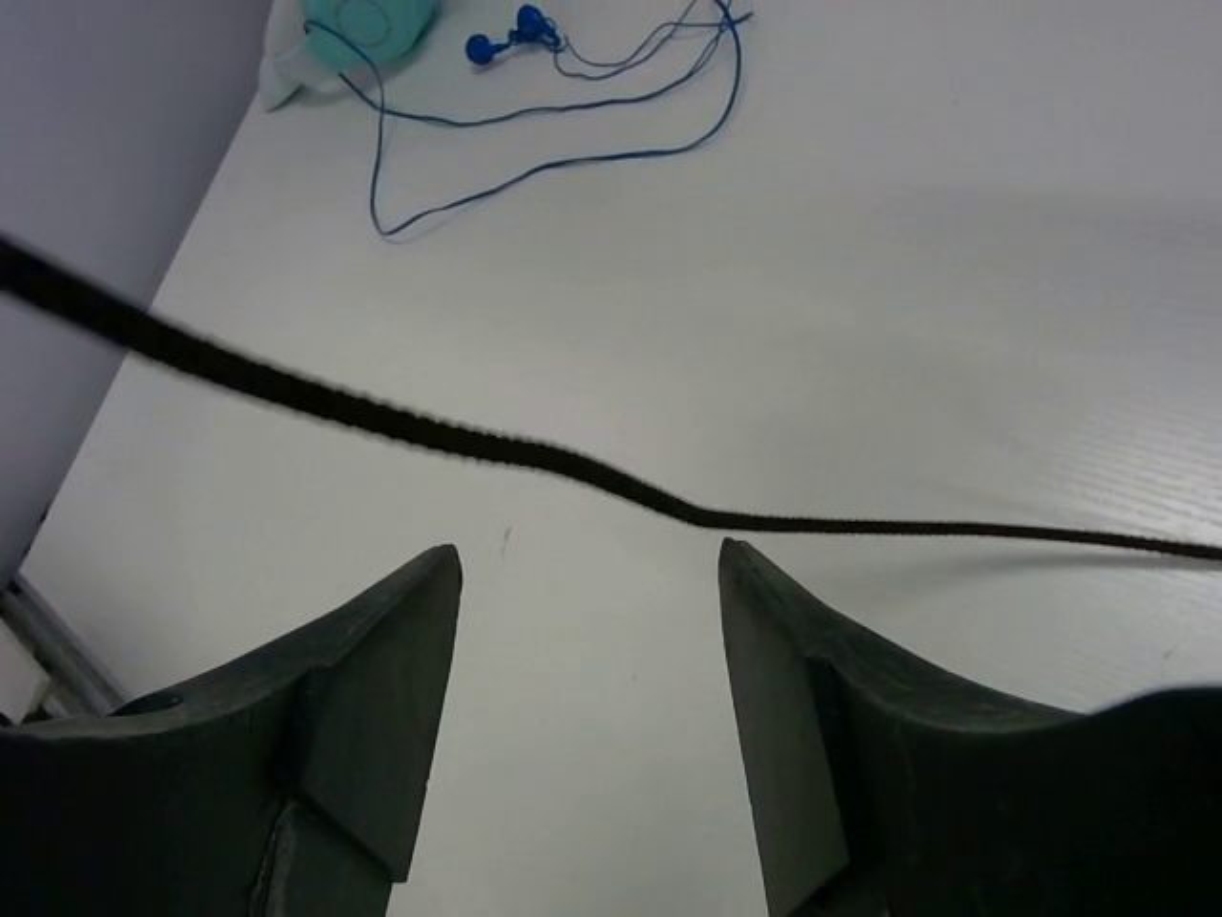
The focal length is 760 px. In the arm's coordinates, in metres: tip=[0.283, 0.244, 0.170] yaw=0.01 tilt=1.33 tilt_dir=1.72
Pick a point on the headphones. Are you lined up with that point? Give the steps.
Headphones: pixel (537, 29)
Where the gripper would land if lowered straight down: (806, 664)
Gap right in the image ≈ -0.102 m
Gap up in the image ≈ 0.360 m
Image right, in the arm's axes = (cos(yaw), sin(yaw)) = (cos(0.01), sin(0.01)) = (1.000, 0.010)
Image up, in the arm's axes = (-sin(yaw), cos(yaw)) = (-0.010, 1.000)
Move = gap right · image right + gap up · image up = -0.102 · (1.000, 0.010) + 0.360 · (-0.010, 1.000) = (-0.106, 0.359) m
New position = tip + move = (0.283, 0.244) + (-0.106, 0.359) = (0.177, 0.603) m
Length of the move = √((-0.106)² + 0.359²) = 0.374 m
Lined up (within 0.02 m)? 0.374 ≥ 0.02, so no
